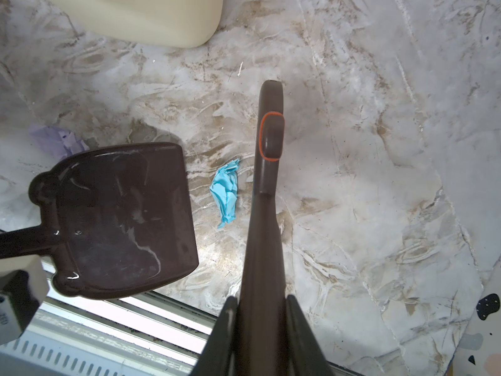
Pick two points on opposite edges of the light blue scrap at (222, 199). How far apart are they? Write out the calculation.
Physical size ≈ 8.1 cm
Edge pixels: (221, 227), (224, 164)
Size in the image = √((224 − 221)² + (227 − 164)²) = 63 px
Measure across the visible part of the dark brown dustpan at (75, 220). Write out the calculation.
Physical size ≈ 14.0 cm
Edge pixels: (66, 158), (86, 296)
Size in the image = √((86 − 66)² + (296 − 158)²) = 139 px
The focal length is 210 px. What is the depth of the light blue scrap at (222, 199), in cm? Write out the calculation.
Depth = focal length × physical size ÷ size in the image = 210 × 8.1 ÷ 63 = 27.0 cm
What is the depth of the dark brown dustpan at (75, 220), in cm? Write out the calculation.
Depth = focal length × physical size ÷ size in the image = 210 × 14.0 ÷ 139 = 21.2 cm
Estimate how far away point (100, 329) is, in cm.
28.9
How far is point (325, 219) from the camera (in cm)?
30.7
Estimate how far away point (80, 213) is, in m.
0.221
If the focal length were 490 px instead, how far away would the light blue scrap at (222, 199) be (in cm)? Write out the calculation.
Depth = focal length × physical size ÷ size in the image = 490 × 8.1 ÷ 63 = 63.0 cm
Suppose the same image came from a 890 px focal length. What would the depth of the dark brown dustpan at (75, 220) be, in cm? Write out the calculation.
Depth = focal length × physical size ÷ size in the image = 890 × 14.0 ÷ 139 = 89.6 cm
